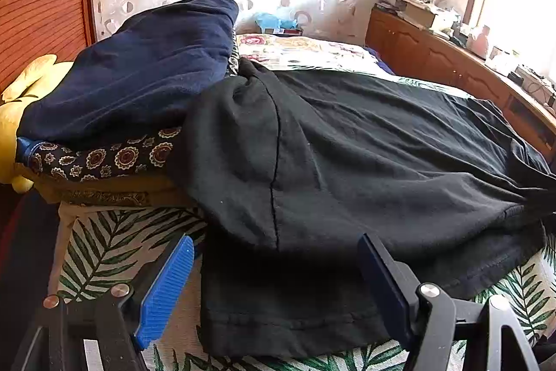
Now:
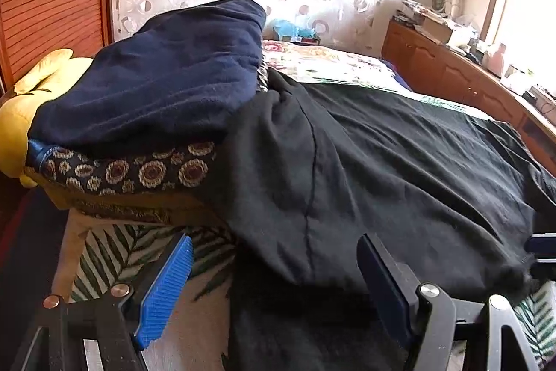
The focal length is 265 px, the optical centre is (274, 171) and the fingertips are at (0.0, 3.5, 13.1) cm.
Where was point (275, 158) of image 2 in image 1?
[236, 135]
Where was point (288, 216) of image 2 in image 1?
[251, 188]
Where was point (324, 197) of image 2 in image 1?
[289, 170]
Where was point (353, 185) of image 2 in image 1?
[320, 160]
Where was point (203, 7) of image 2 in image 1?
[177, 4]
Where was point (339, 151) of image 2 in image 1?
[306, 129]
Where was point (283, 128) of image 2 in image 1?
[246, 108]
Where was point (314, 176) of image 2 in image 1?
[278, 151]
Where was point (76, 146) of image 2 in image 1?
[60, 140]
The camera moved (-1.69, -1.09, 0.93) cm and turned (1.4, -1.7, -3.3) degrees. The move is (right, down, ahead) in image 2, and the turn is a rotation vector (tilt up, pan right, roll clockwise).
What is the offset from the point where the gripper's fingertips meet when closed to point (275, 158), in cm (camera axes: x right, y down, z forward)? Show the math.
Same point in image 1: (236, 135)
Lens distortion: small
Corrected for the turn = (236, 135) rotated by (-1.4, 1.7, 3.3) degrees = (246, 140)
Disparity in x = 246 - 275 = -29 px
Pixels from centre = 246 - 274 = -28 px
Depth = (focal length * move right - pixels from centre * move ahead) / disparity = (265 * (-1.69) - (-28) * 0.93) / (-29) = (-447.85 - (-26.04)) / (-29) = -421.81 / (-29) = 14.5 cm
Right of the camera = (x - centre x) * depth / focal length = (275 - 274) * 14.5 / 265 = 0.1 cm
Down from the camera = (y - centre y) * depth / focal length = (158 - 171) * 14.5 / 265 = -0.7 cm
From the fingertips = (right, down, depth) - fingertips = (0.1, -0.7, 14.5) - (0.0, 3.5, 13.1) = (0.1, -4.2, 1.4) cm
Between the fingers? no
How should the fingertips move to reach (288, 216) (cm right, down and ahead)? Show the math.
Same point in image 1: (251, 188)
Lens distortion: small
Corrected for the turn = (251, 188) rotated by (-1.4, 1.7, 3.3) degrees = (258, 193)
Disparity in x = 258 - 288 = -30 px
Pixels from centre = 258 - 274 = -16 px
Depth = (focal length * move right - pixels from centre * move ahead) / disparity = (265 * (-1.69) - (-16) * 0.93) / (-30) = (-447.85 - (-14.88)) / (-30) = -432.97 / (-30) = 14.4 cm
Right of the camera = (x - centre x) * depth / focal length = (288 - 274) * 14.4 / 265 = 0.8 cm
Down from the camera = (y - centre y) * depth / focal length = (216 - 171) * 14.4 / 265 = 2.4 cm
From the fingertips = (right, down, depth) - fingertips = (0.8, 2.4, 14.4) - (0.0, 3.5, 13.1) = (0.8, -1.1, 1.3) cm
Between the fingers? no
